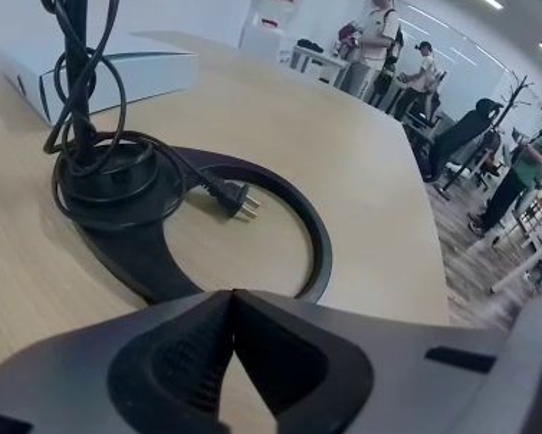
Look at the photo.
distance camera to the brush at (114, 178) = Brush not visible.
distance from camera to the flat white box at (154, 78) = 22.4 cm.
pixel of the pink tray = Not in the image.
